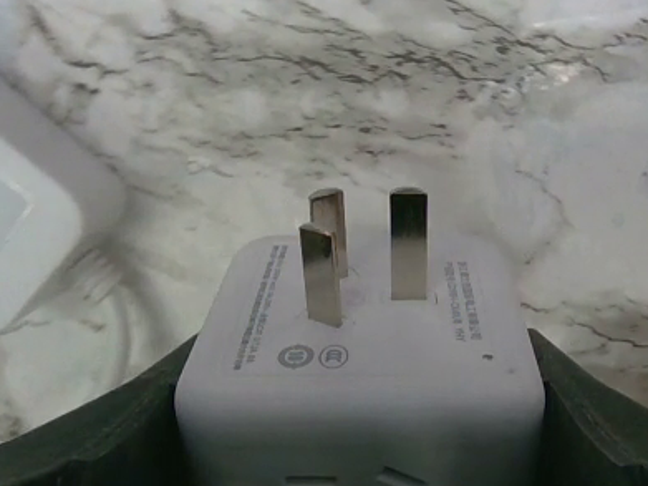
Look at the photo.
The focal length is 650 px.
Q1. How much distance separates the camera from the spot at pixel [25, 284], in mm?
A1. 177

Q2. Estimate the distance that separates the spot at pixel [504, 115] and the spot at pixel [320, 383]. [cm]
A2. 11.2

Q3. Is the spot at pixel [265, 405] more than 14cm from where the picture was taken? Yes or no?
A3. No.

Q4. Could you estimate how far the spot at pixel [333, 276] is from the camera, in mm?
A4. 115

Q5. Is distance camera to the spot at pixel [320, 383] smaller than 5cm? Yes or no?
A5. No.

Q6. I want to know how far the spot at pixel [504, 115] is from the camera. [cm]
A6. 18.3

